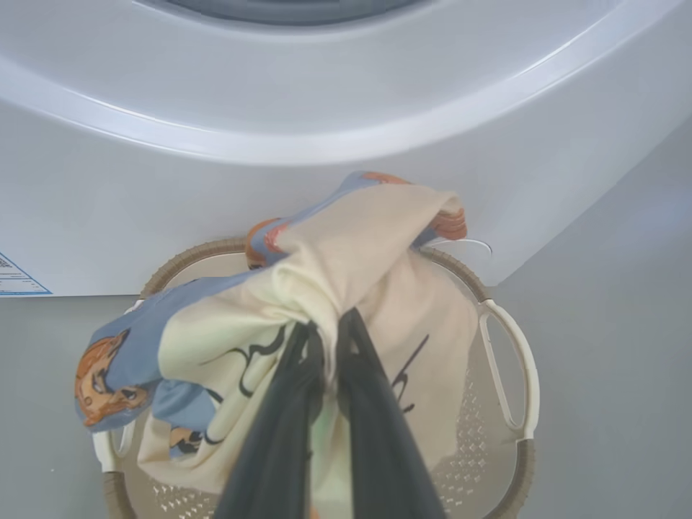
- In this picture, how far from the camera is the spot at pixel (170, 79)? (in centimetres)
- approximately 18.8 centimeters
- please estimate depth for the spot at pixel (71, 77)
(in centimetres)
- approximately 17.7 centimeters
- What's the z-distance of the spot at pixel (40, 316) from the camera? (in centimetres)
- approximately 35.9 centimeters
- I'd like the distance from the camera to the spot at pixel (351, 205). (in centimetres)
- approximately 10.3 centimeters
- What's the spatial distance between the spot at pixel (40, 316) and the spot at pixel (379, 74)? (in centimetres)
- approximately 41.7 centimeters
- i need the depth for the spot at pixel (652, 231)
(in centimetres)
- approximately 56.7 centimeters
